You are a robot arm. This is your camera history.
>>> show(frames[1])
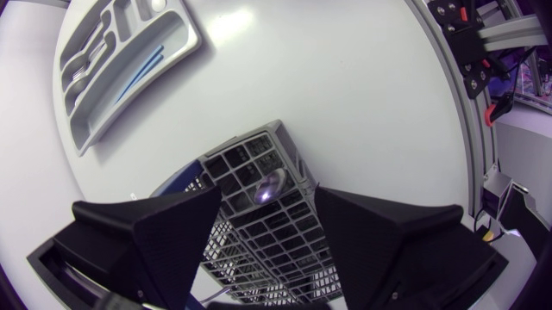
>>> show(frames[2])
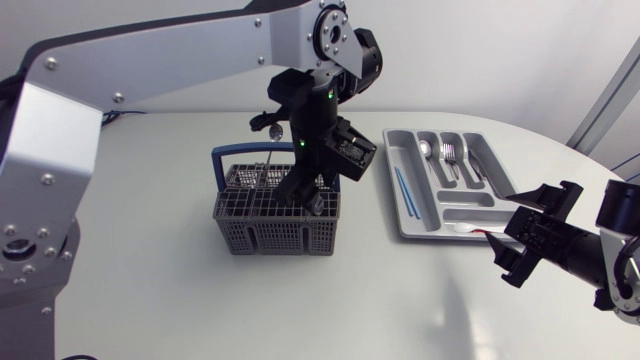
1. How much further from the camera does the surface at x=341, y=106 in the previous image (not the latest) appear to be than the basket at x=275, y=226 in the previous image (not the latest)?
82 mm
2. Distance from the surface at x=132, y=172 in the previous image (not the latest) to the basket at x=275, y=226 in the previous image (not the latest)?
311 mm
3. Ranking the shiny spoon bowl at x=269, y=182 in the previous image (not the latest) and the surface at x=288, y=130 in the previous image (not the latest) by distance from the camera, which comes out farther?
The surface at x=288, y=130 in the previous image (not the latest)
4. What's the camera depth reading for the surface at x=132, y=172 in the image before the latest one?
312 mm
